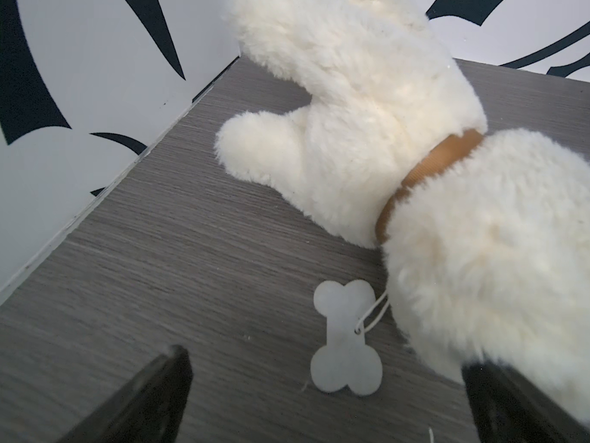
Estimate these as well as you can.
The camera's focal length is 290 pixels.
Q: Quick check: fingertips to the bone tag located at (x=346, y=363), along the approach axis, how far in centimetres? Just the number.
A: 3.2
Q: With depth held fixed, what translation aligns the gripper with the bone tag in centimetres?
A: right: 1.2 / down: 4.7
